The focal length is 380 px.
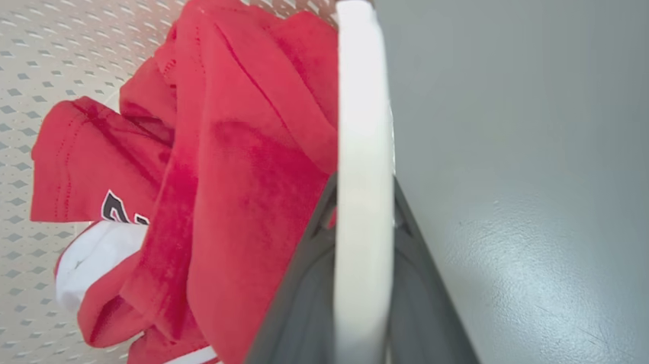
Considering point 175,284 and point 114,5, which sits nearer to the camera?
point 175,284

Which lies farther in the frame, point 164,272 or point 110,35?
point 110,35

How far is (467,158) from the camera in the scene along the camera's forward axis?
7.66 inches

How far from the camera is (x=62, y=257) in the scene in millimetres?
211

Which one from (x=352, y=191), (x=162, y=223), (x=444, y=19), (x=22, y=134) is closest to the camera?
(x=352, y=191)

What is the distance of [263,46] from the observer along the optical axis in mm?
108

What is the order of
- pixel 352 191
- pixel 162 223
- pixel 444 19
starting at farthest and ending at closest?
pixel 444 19 > pixel 162 223 > pixel 352 191

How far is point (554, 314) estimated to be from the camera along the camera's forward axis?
0.18 m

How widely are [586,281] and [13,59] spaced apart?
33.7 centimetres

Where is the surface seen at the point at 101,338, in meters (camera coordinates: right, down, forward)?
(-0.120, 0.085, 0.214)

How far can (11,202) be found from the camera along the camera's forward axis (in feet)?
0.79

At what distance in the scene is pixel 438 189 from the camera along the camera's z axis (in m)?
0.20

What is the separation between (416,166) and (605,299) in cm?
10.9

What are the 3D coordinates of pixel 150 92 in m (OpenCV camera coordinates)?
(-0.083, -0.043, 0.180)

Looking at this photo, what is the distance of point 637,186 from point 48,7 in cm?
32.0

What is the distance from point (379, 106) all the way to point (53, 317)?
26.0 cm

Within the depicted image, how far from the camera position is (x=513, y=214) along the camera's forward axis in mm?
186

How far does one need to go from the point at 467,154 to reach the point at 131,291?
0.17 meters

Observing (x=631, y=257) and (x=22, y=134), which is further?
(x=22, y=134)

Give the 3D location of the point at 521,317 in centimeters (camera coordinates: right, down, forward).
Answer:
(9.7, 6.7, 18.3)

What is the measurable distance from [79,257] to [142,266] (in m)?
0.08

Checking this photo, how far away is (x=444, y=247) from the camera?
19.6 cm

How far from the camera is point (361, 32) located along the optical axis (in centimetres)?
7.3
